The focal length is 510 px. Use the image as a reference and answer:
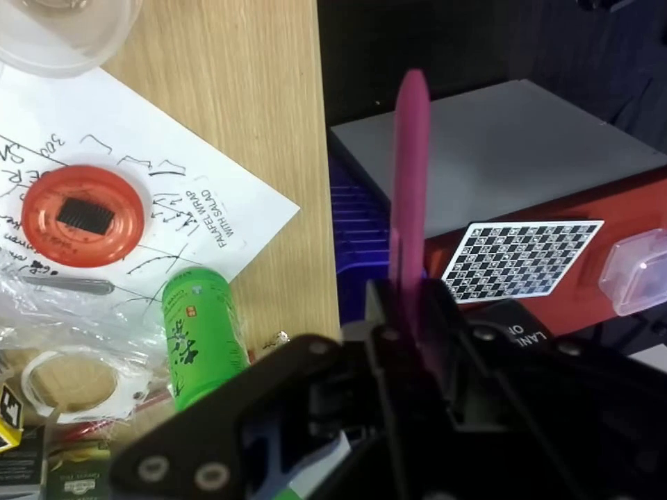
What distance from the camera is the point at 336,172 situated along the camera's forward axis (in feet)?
4.11

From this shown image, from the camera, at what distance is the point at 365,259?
916mm

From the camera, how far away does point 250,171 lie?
46.5cm

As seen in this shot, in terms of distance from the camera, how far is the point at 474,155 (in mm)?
1167

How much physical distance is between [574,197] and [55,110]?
91.0 cm

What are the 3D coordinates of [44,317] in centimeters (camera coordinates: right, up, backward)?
(-27.0, -6.3, -46.9)

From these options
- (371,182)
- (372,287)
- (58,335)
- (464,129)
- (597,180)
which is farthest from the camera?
(464,129)

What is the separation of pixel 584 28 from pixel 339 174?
33.56 inches

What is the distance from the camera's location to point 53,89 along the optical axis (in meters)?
0.37

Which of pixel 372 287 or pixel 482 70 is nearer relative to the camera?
pixel 372 287

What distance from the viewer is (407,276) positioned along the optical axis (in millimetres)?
157

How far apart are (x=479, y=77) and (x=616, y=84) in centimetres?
51.4

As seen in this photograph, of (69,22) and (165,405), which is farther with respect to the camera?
(165,405)

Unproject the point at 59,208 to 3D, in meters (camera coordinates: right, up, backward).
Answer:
(-0.225, 0.034, -0.412)

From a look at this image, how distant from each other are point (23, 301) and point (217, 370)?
0.20m

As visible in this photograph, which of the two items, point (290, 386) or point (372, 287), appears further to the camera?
point (372, 287)

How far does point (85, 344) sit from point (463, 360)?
0.48 metres

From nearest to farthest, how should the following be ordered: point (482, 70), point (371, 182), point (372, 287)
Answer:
point (372, 287) < point (371, 182) < point (482, 70)

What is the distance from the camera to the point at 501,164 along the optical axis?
44.30 inches

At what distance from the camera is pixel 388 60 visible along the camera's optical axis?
4.380ft

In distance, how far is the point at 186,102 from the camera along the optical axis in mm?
408

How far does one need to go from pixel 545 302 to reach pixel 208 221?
0.88 metres

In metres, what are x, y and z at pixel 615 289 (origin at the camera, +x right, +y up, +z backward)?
(0.579, -0.081, -1.065)
